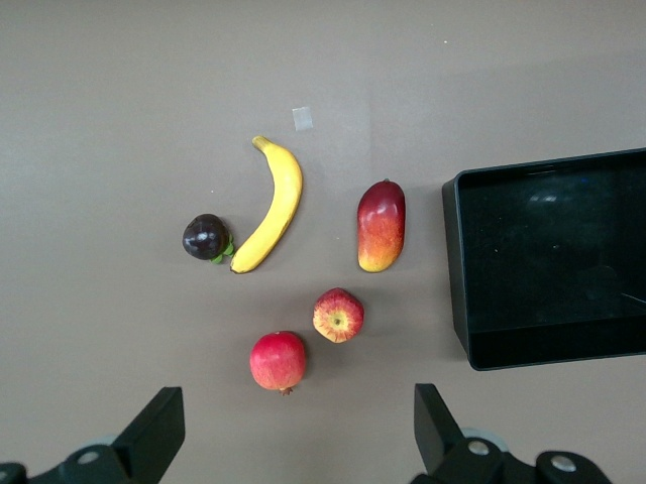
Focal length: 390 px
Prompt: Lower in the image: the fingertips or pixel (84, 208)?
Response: the fingertips

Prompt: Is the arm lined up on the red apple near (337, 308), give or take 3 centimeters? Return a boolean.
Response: false

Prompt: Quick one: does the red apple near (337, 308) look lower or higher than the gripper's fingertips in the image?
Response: higher

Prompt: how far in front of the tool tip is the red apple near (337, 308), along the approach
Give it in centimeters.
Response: around 34.4 centimeters

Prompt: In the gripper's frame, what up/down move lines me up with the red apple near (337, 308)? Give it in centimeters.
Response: down by 4.9 centimeters

